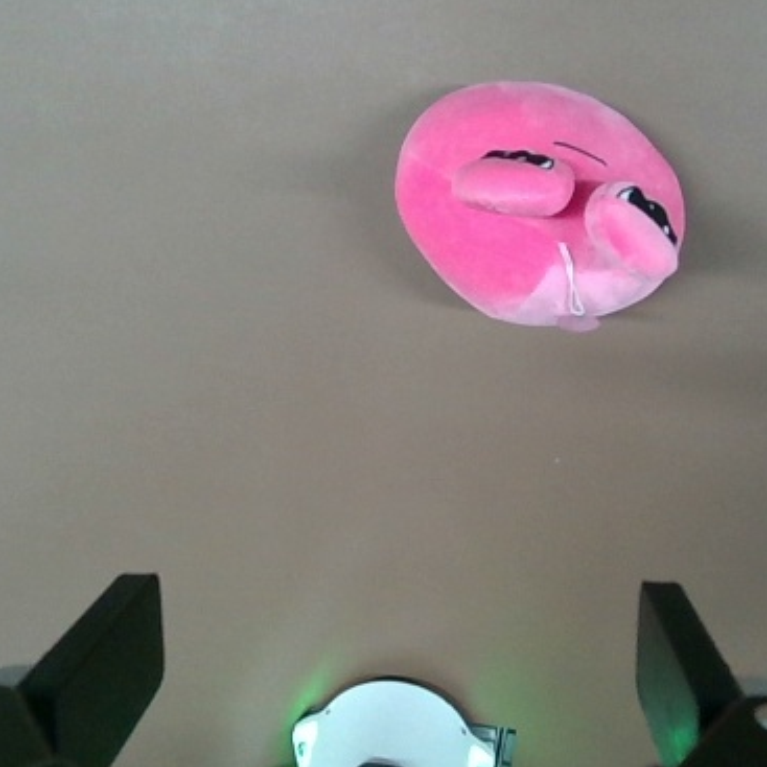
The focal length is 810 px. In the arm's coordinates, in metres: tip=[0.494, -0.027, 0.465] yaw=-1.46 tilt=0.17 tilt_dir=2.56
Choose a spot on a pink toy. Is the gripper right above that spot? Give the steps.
Pink toy: at (540, 203)
Spot straight below the gripper: (494, 307)
Error right in the picture ≈ 0.028 m
Error up in the picture ≈ 0.068 m
Picture right, in the arm's axes = (cos(yaw), sin(yaw)) = (cos(-1.46), sin(-1.46)) = (0.111, -0.994)
Picture up, in the arm's axes = (-sin(yaw), cos(yaw)) = (0.994, 0.111)
Move = error right × picture right + error up × picture up = 0.028 × (0.111, -0.994) + 0.068 × (0.994, 0.111) = (0.071, -0.020) m
Goal = tip + move = (0.494, -0.027) + (0.071, -0.020) = (0.565, -0.047) m
Distance to move = √(0.071² + (-0.020)²) = 0.074 m
Lined up (within 0.02 m)? 0.074 ≥ 0.02, so no
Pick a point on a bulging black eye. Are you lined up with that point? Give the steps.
Bulging black eye: at (628, 193)
Spot straight below the gripper: (494, 307)
Error right in the picture ≈ 0.073 m
Error up in the picture ≈ 0.072 m
Picture right, in the arm's axes = (cos(yaw), sin(yaw)) = (cos(-1.46), sin(-1.46)) = (0.111, -0.994)
Picture up, in the arm's axes = (-sin(yaw), cos(yaw)) = (0.994, 0.111)
Move = error right × picture right + error up × picture up = 0.073 × (0.111, -0.994) + 0.072 × (0.994, 0.111) = (0.080, -0.065) m
Goal = tip + move = (0.494, -0.027) + (0.080, -0.065) = (0.574, -0.092) m
Distance to move = √(0.080² + (-0.065)²) = 0.103 m
Lined up (within 0.02 m)? 0.103 ≥ 0.02, so no
